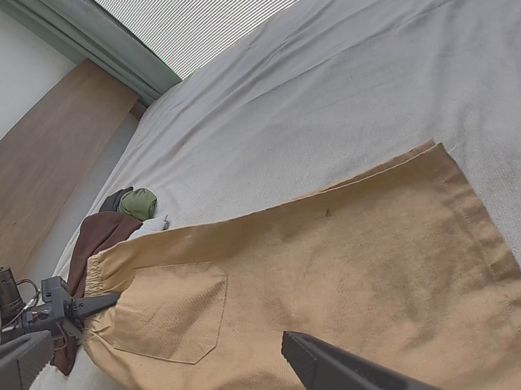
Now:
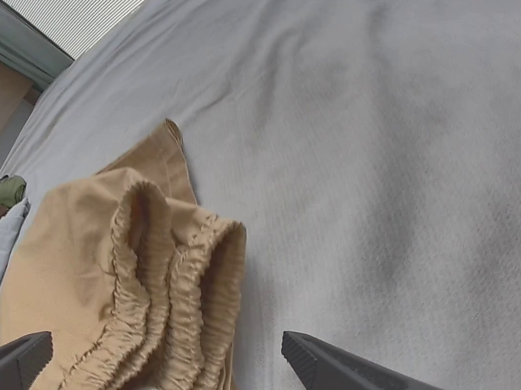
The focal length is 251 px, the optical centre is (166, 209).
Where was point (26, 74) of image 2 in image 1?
[134, 88]
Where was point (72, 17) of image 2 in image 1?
[183, 36]
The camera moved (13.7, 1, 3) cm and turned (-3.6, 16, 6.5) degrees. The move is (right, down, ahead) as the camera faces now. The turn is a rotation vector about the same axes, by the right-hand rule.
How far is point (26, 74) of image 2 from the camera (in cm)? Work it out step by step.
Same point in image 1: (134, 88)
Lens distortion: too large to triangulate
Estimated depth ~ 117.2 cm
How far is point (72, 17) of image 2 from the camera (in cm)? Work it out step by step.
Same point in image 1: (183, 36)
Lens distortion: too large to triangulate
Estimated depth ~ 100.8 cm
